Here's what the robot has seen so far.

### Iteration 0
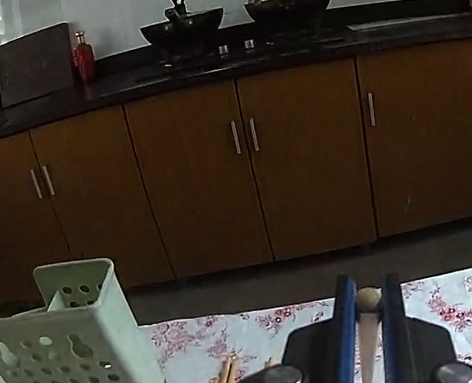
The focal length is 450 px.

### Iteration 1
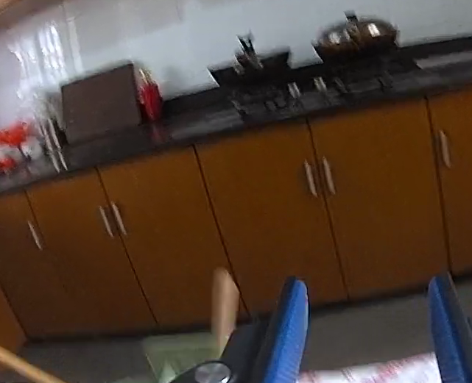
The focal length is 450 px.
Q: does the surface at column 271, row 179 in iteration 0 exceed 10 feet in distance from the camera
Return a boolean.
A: false
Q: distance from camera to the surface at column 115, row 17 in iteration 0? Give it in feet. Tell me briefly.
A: About 6.1 feet.
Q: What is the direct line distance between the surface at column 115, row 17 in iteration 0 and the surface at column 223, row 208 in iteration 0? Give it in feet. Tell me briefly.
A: Roughly 3.3 feet in a straight line.
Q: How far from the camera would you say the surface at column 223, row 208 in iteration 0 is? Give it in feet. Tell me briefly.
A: About 5.1 feet.
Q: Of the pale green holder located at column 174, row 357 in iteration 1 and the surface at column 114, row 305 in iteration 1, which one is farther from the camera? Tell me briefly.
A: It would be the surface at column 114, row 305 in iteration 1.
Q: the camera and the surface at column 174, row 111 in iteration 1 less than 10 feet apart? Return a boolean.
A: true
